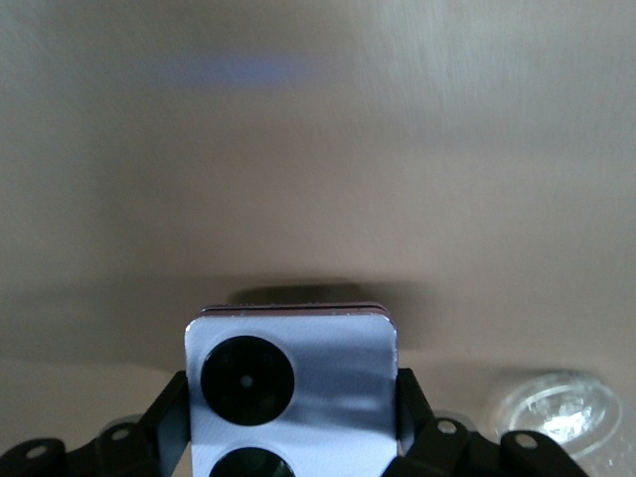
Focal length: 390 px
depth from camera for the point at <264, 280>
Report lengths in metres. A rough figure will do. approximately 0.15 m
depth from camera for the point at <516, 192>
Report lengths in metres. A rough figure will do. approximately 0.14 m
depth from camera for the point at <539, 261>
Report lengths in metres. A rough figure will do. approximately 0.16 m
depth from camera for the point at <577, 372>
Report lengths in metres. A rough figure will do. approximately 0.19 m
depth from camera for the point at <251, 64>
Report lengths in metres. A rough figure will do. approximately 0.12 m
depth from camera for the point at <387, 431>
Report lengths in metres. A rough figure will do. approximately 0.14 m
